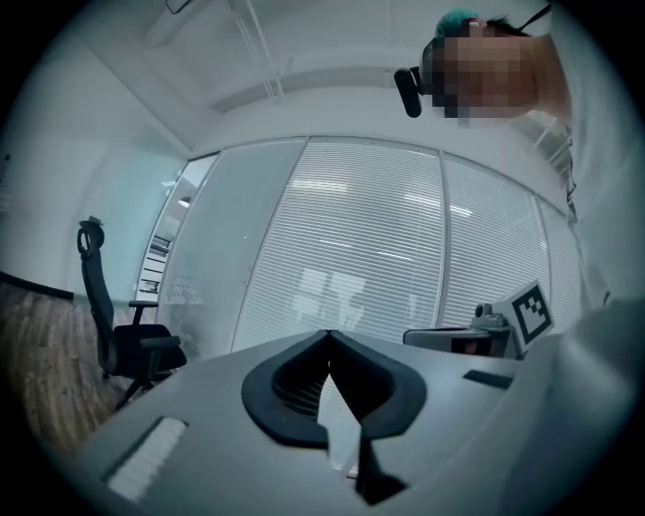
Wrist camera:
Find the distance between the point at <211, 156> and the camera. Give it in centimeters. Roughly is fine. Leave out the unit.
156
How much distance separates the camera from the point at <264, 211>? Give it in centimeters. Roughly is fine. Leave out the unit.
105
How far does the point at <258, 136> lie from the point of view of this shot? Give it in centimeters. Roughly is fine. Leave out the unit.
133
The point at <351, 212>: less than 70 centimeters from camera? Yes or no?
No
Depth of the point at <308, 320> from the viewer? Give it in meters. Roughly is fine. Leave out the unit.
0.78
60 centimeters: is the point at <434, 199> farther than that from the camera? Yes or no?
Yes
